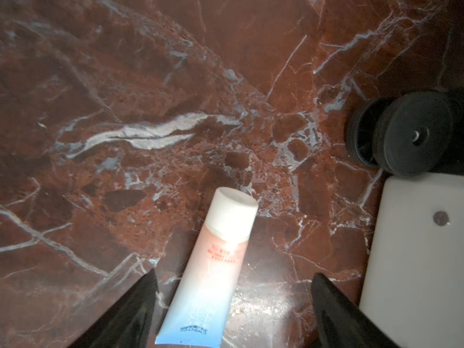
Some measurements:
Please say which is closer to the gripper's fingertips: the white cap at (233,208) or the tube.
Answer:
the white cap
Centring the wheel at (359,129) horizontally in the frame: does it need to travel right or left?
Answer:
left
The wheel won't move. To reach it, does the tube go up or down in the image?
Answer:
up
